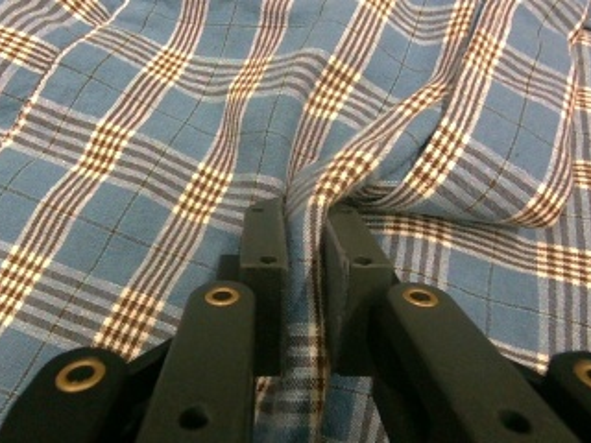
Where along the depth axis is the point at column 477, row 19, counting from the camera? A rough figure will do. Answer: Approximately 0.16 metres.
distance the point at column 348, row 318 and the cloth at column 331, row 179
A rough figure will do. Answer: That's roughly 0.04 metres.
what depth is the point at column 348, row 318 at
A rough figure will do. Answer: Its depth is about 0.08 metres.
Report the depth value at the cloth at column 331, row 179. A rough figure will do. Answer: Looks like 0.11 metres.
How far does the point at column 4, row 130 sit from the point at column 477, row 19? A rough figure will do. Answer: Roughly 0.20 metres.
